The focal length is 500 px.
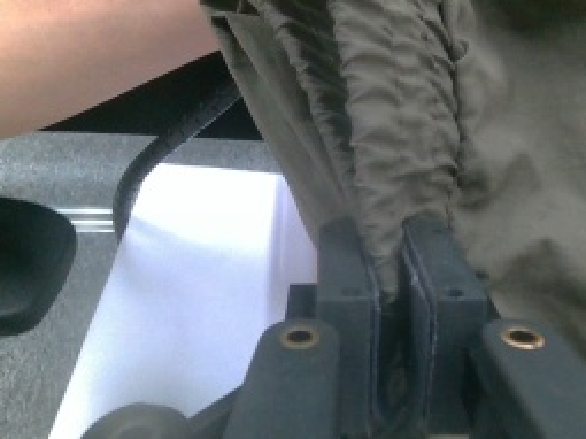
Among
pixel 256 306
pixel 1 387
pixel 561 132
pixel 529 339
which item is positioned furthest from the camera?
pixel 1 387

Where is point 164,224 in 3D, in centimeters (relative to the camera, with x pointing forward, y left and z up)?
(34.0, 8.4, -0.3)

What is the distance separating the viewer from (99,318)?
283mm

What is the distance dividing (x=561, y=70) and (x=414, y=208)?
0.095 meters

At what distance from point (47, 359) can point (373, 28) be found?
1.084 meters

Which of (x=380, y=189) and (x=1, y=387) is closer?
(x=380, y=189)

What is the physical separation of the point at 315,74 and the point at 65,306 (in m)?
1.130

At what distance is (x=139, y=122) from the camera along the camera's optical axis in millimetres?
1349

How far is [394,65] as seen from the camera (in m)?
0.105

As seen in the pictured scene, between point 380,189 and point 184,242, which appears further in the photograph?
point 184,242

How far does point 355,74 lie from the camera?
0.100 m

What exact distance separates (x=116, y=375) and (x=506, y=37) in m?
0.233

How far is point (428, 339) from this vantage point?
0.076 metres

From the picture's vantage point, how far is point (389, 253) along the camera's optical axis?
9.5 cm

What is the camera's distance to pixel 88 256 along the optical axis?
121.5cm

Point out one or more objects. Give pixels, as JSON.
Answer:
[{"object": "ruched band", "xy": [401, 127]}]

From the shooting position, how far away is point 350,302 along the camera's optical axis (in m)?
0.078

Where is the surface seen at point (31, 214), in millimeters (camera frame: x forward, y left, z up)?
(309, 154, 3)
